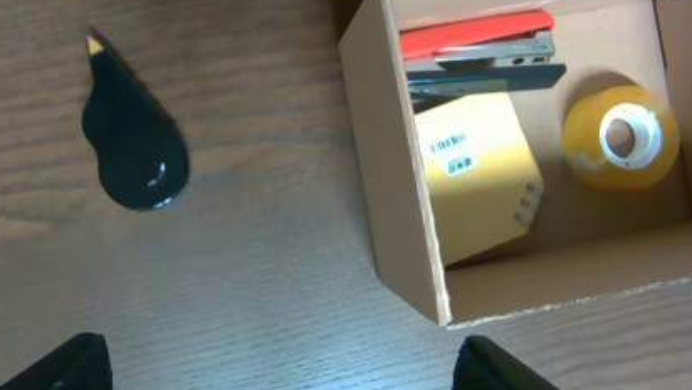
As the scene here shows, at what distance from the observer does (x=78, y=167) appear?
27.8 cm

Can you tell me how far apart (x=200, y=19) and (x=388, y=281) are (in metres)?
0.173

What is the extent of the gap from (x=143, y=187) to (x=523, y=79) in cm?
20.6

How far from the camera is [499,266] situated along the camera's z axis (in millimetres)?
295

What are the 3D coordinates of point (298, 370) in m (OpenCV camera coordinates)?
(-0.027, 0.096, 0.301)

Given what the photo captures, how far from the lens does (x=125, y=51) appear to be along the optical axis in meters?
0.281

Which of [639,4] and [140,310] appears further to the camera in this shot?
[639,4]

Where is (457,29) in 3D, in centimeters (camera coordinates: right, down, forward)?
(5.7, -8.7, 29.1)

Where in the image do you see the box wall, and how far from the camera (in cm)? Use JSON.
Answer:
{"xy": [392, 155], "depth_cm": 23.4}

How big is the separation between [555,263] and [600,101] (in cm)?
9.4

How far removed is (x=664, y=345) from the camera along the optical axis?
339 mm

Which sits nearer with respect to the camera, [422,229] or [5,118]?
[422,229]

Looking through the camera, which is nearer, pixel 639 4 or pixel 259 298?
pixel 259 298

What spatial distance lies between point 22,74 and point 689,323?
0.401 metres

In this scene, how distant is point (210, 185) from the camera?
0.954 feet

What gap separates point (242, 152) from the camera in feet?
0.964

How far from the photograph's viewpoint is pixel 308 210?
0.987 feet

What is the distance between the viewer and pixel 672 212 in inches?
13.18
